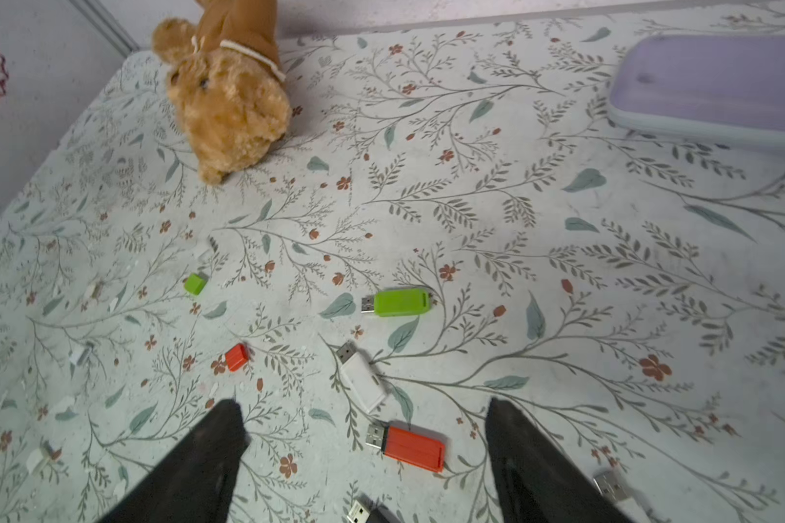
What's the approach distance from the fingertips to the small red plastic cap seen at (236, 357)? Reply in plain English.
Around 15.0 cm to go.
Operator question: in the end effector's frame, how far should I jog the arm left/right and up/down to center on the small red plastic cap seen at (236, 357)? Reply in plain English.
It's 11.5 cm to the left and 13.2 cm down.
